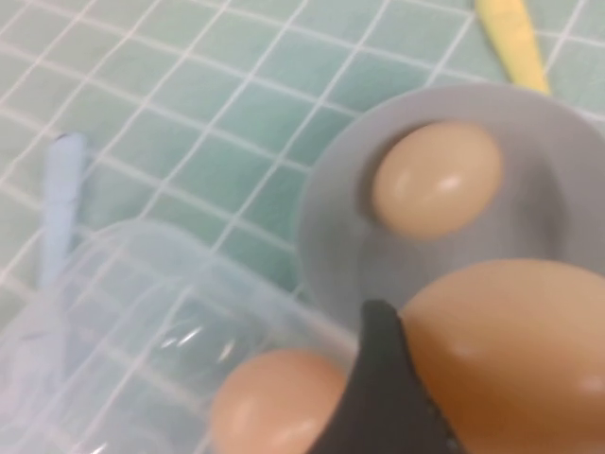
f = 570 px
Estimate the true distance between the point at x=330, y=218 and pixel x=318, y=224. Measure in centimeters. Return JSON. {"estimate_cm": 0.9}
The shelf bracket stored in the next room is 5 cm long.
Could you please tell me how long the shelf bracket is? The shelf bracket is 5 cm long.
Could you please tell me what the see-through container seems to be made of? Clear plastic
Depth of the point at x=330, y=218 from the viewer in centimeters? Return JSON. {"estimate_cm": 22.2}
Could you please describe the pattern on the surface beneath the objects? The surface has a grid of pale lines on a green background.
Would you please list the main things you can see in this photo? Eggs, a grey round dish, a clear container, a blue utensil and a yellow object
